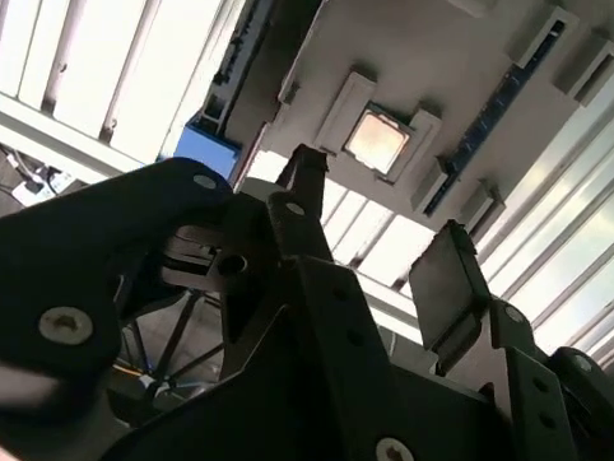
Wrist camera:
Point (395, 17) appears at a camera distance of 291 mm.
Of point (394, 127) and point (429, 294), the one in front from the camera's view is point (429, 294).
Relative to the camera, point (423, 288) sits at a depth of 141 mm.
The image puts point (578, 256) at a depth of 370 mm.
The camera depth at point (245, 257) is 103 mm.
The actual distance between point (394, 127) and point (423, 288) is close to 193 mm.
